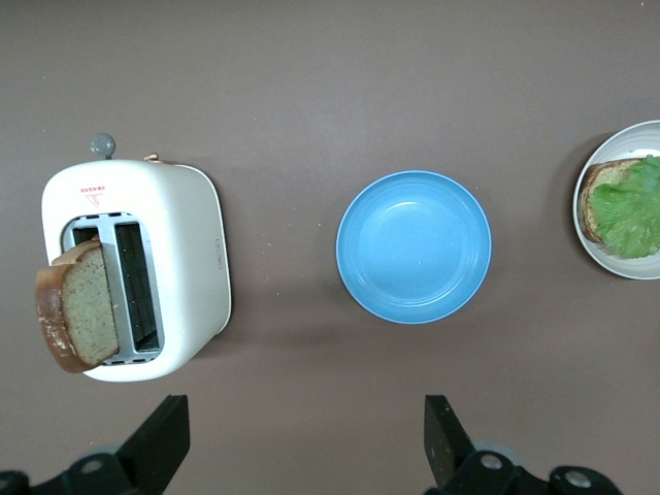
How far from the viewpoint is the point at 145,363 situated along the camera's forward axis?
396mm

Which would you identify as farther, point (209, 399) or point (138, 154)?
point (209, 399)

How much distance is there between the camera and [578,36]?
49.6 cm

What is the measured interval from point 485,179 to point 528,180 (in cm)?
5.7

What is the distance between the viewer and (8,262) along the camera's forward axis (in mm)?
555

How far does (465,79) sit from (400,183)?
155 mm

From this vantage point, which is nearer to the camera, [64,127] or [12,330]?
[64,127]

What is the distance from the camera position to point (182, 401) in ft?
0.479

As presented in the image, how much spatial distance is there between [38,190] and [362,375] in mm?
513

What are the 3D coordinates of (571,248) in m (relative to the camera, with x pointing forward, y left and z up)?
(0.533, -0.320, 0.005)

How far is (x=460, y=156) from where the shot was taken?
0.519 m

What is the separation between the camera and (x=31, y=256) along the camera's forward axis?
55.3 centimetres

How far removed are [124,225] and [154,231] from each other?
41mm

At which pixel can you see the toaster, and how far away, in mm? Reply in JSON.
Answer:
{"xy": [155, 268], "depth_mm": 382}

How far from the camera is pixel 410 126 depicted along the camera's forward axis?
0.516m

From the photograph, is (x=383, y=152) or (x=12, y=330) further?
(x=12, y=330)

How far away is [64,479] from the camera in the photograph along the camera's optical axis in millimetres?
100

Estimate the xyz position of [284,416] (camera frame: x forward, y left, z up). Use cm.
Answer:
(57.6, 7.1, -23.7)
